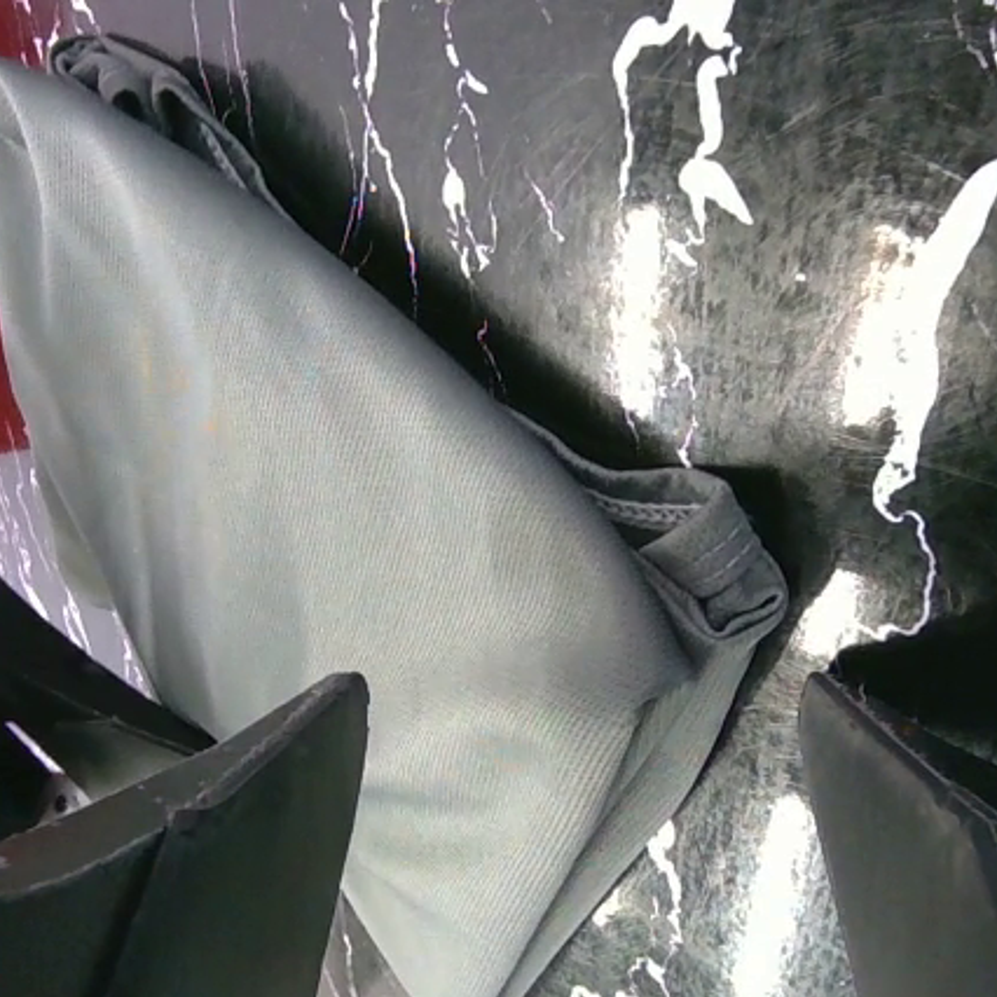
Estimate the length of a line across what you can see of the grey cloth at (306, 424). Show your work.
Actual size ≈ 22.8 cm
Edges: (8, 61), (647, 839)
Apparent size = √((647 − 8)² + (839 − 61)²) = 1007 px
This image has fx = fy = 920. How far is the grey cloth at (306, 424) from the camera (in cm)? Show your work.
Distance from the camera = focal length × actual size / apparent size = 920 × 22.8 / 1007 = 20.8 cm
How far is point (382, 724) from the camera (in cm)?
20.9
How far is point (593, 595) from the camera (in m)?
0.154
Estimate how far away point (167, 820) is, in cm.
8.6
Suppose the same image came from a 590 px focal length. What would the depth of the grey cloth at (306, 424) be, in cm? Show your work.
Distance from the camera = focal length × actual size / apparent size = 590 × 22.8 / 1007 = 13.4 cm
